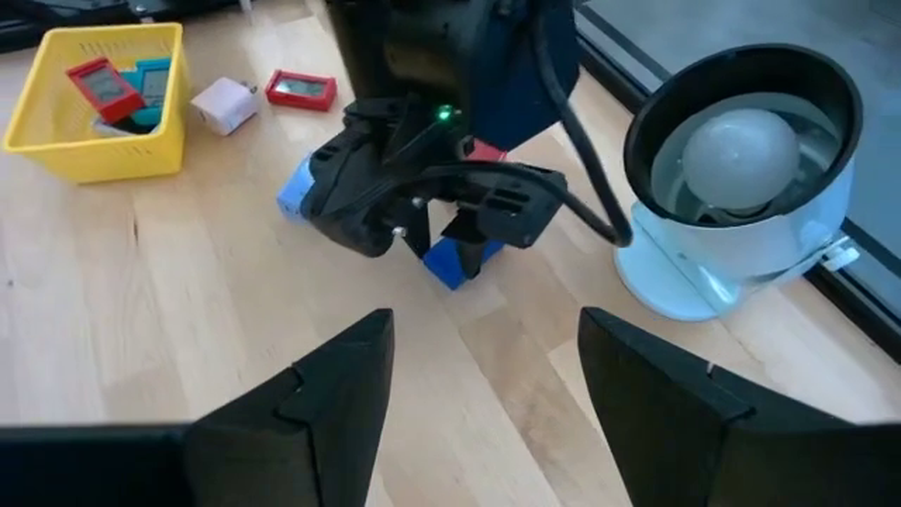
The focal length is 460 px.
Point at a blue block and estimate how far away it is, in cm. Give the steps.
Location: (292, 190)
Endpoints: (288, 217), (303, 159)
Size in pixels = √((303 − 288)² + (217 − 159)²) = 60 px
True size ≈ 5.1 cm
Depth = focal length × true size ÷ size in pixels = 460 × 5.1 ÷ 60 = 39.1 cm
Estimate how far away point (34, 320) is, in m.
0.33
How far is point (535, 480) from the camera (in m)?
0.29
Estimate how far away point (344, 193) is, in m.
0.25
